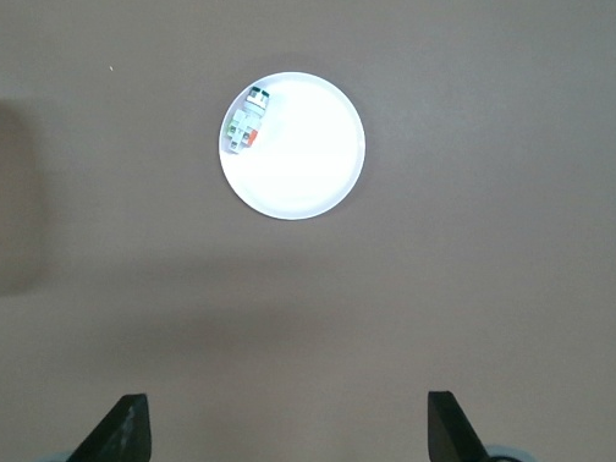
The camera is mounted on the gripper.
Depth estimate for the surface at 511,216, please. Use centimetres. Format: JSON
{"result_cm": 61.9}

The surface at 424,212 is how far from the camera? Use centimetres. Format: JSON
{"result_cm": 62.1}

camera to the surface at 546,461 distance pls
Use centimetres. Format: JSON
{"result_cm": 65.6}

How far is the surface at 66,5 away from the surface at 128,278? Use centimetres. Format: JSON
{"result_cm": 35.8}

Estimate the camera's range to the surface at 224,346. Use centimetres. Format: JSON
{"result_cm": 64.7}

